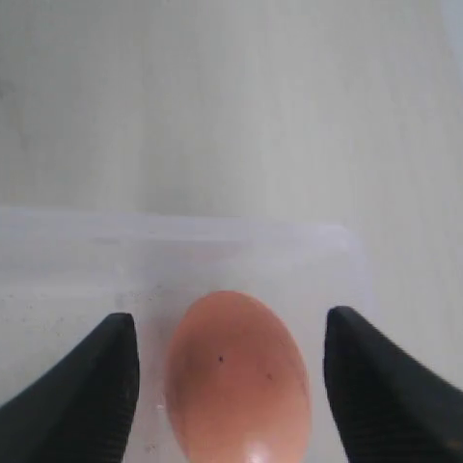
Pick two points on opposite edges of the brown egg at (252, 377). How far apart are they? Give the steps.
Actual size ≈ 4.2 cm
Edges: (166, 377), (307, 377)
Size in pixels = 307 − 166 = 141 px
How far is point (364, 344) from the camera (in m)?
0.10
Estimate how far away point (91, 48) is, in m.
0.19
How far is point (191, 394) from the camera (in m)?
0.13
